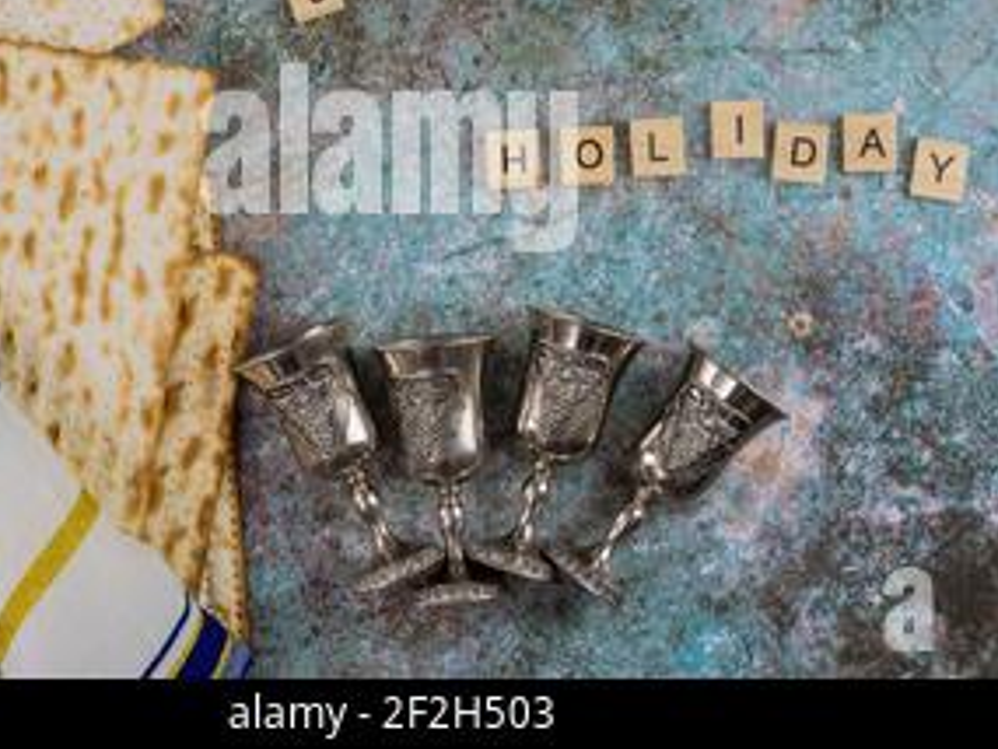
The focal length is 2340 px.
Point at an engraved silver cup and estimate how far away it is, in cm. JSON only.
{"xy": [337, 439], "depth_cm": 79.0}
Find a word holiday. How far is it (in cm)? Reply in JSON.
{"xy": [730, 145], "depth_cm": 80.9}
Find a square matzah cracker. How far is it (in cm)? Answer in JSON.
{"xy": [40, 218], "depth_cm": 81.3}
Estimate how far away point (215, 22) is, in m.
0.813
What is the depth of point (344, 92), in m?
0.814
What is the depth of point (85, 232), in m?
0.813
